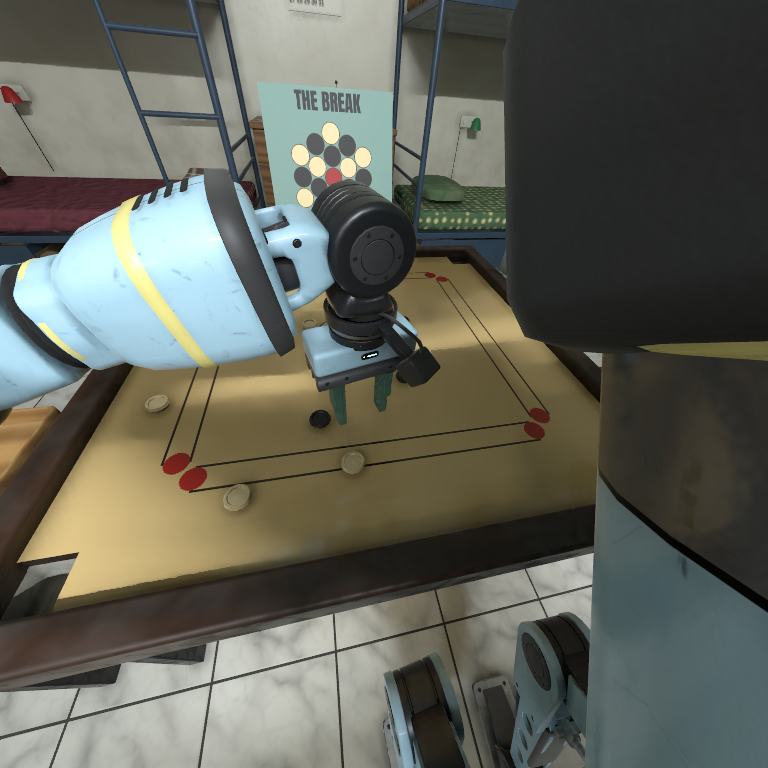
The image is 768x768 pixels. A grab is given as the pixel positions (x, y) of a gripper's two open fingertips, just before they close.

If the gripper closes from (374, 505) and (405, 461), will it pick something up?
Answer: No

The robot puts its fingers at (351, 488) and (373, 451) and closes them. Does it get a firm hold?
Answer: No

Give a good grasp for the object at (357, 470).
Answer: [[332, 465], [373, 463]]

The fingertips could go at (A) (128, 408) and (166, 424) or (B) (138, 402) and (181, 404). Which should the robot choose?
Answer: B

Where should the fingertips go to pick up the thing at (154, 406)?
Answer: [[137, 400], [179, 410]]

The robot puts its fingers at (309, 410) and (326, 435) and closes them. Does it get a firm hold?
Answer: Yes

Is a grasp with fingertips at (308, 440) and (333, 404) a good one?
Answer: Yes

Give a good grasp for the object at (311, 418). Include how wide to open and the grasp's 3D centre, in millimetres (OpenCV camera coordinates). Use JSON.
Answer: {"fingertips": [[315, 437], [326, 406]], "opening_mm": 55, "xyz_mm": [-90, 53, 417]}

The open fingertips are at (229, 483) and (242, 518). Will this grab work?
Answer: Yes

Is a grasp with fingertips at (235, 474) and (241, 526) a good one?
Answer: Yes

